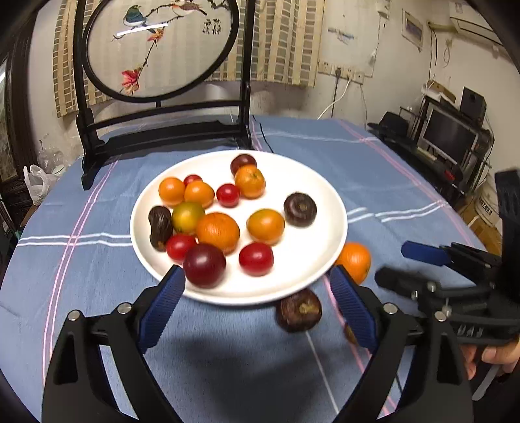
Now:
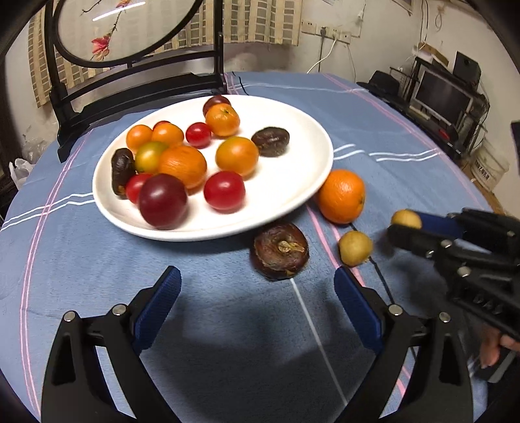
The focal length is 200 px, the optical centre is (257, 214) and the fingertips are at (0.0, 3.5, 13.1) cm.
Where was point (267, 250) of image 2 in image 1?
[290, 312]
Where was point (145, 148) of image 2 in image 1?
[182, 208]
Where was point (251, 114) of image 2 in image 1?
[276, 173]
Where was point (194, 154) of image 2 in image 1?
[229, 222]
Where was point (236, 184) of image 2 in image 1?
[267, 254]
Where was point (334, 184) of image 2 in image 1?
[346, 257]
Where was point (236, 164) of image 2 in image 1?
[266, 234]
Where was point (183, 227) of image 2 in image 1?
[219, 287]
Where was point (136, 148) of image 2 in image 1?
[169, 201]
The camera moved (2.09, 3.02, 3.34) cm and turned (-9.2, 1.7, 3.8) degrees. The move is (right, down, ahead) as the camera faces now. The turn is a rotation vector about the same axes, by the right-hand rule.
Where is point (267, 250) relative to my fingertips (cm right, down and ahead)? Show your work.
Match in image 1: (290, 312)
Lens distortion: too large to triangulate
Depth by eye ≈ 12.8 cm
Right of the camera = (x − centre x) × depth / focal length = (267 − 257) × 12.8 / 200 = 0.6 cm
Down from the camera = (y − centre y) × depth / focal length = (250 − 214) × 12.8 / 200 = 2.3 cm
From the fingertips = (right, down, depth) − fingertips = (0.6, 2.3, 12.8) − (0.0, 3.5, 13.1) = (0.6, -1.2, -0.3) cm
If I closed now, would that point be between the fingertips? maybe
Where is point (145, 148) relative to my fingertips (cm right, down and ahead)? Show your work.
Match in image 1: (182, 208)
Lens distortion: too large to triangulate
Depth by eye ≈ 16.1 cm
Right of the camera ≈ -10.6 cm
Down from the camera ≈ -6.2 cm
From the fingertips = (right, down, depth) − fingertips = (-10.6, -6.2, 16.1) − (0.0, 3.5, 13.1) = (-10.6, -9.7, 3.0) cm
If I closed now, would that point be between the fingertips? no
